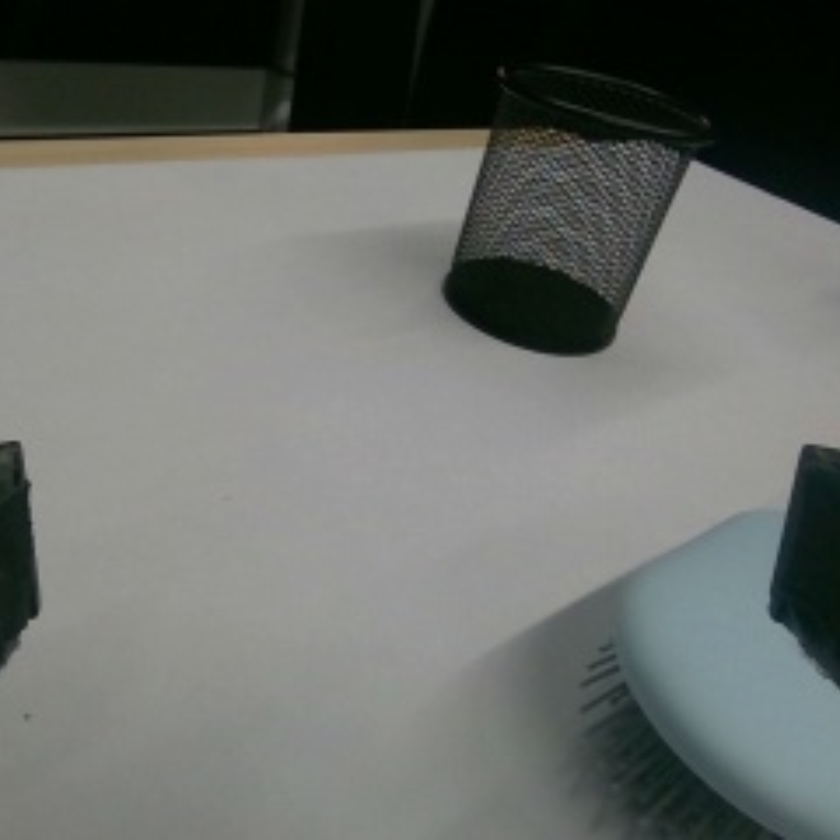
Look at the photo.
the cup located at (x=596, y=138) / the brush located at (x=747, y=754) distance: 0.22 m.
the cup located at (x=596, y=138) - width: 0.08 m.
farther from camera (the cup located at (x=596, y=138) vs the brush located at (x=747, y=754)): The cup.
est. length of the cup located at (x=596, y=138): 0.13 m.
